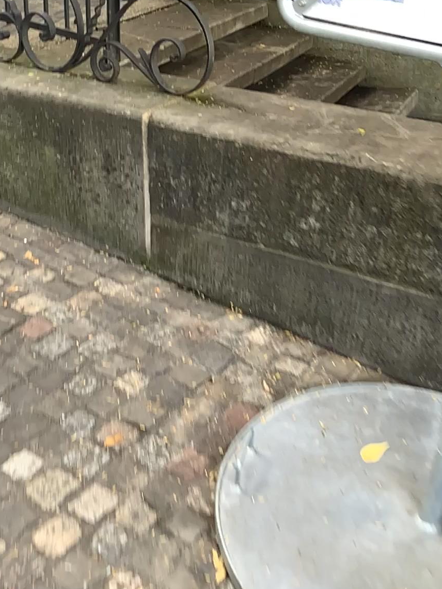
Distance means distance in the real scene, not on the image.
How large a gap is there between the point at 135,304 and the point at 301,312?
523mm

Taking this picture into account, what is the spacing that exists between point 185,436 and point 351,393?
0.47 metres

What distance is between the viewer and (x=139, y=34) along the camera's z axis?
4351mm

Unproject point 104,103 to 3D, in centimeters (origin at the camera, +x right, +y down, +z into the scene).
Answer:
(-38, -61, 259)

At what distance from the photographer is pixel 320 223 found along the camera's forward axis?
2.32 m

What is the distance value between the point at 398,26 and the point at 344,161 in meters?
0.77

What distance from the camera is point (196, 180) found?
8.18 feet

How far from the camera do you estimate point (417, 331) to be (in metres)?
2.31

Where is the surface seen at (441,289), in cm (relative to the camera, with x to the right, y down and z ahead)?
(58, -2, 222)

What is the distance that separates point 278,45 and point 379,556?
11.5 feet

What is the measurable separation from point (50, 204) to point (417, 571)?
1.74 m

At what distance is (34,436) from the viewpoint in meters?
2.06

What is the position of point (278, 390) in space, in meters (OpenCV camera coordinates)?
(0.16, 0.26, 2.30)

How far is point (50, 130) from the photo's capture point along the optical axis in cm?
272

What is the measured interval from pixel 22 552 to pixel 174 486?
0.37 meters

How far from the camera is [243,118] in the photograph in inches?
96.8

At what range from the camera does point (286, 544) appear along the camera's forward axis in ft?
5.91

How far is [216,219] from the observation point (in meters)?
2.51
